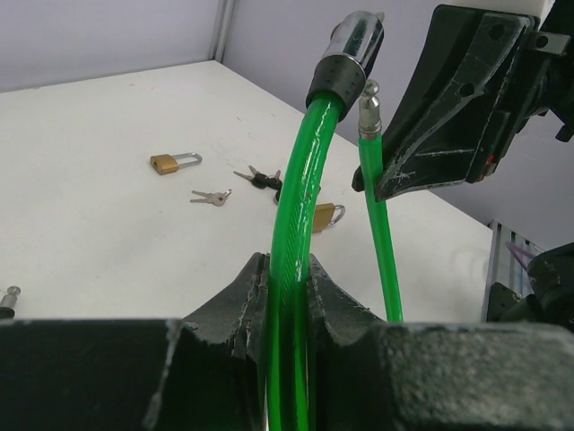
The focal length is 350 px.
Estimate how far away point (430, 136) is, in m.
0.216
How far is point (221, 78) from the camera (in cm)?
74.6
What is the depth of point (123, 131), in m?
0.505
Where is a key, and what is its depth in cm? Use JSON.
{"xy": [218, 199], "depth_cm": 46.5}
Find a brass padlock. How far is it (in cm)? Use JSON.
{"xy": [164, 163], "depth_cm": 46.6}
